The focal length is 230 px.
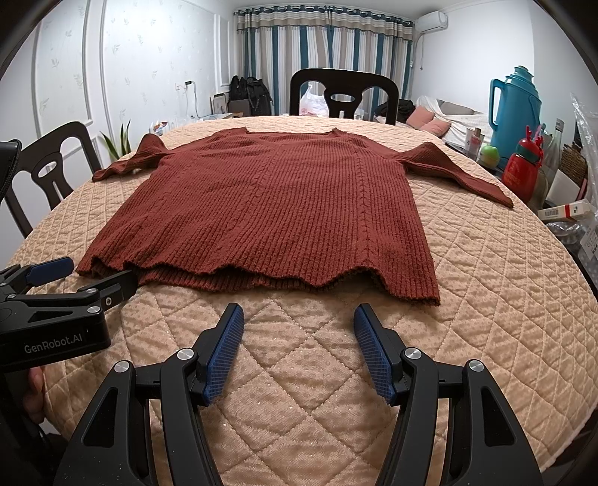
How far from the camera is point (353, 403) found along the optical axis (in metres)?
0.085

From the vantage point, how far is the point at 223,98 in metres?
2.906

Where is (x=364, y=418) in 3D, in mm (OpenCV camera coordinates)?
(30, 74, 79)

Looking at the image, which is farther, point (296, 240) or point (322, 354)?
point (296, 240)

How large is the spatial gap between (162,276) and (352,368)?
0.127 metres

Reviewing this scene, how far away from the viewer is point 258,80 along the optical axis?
9.928ft

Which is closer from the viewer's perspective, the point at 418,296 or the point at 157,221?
the point at 418,296

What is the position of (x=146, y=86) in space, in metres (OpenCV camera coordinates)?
(-1.312, -1.438, 1.287)

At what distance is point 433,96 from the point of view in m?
2.359

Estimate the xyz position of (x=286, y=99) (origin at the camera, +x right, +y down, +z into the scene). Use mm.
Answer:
(-189, -2679, 3444)

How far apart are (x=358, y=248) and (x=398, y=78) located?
451.0 centimetres

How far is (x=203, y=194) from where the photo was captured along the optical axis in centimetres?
20.8

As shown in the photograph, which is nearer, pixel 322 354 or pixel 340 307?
pixel 322 354

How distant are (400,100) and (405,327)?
381.3cm

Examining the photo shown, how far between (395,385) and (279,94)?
436.0 cm

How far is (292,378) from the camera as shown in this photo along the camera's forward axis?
9.5cm

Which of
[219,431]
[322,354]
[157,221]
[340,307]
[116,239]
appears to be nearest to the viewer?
[219,431]

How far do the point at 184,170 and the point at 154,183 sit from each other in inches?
1.90

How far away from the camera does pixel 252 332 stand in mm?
112

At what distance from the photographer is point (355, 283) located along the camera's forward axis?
0.136 m

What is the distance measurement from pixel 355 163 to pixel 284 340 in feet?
0.783

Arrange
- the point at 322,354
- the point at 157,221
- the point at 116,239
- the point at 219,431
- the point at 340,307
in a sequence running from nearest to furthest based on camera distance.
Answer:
the point at 219,431 < the point at 322,354 < the point at 340,307 < the point at 116,239 < the point at 157,221

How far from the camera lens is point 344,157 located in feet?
0.934
